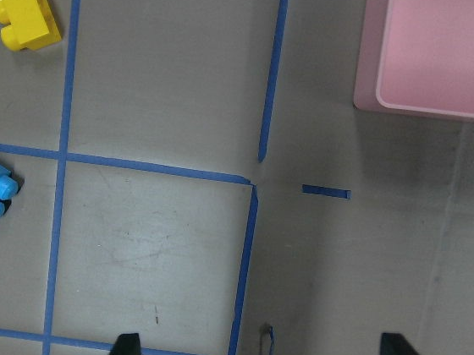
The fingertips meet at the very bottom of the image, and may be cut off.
The yellow brick at x=26, y=22 is positioned to the gripper's left.
The forward distance from the fingertips along the approach axis to the yellow brick at x=26, y=22 is 297 mm.
To be aimed dead at the yellow brick at x=26, y=22, I should move in my camera view up.
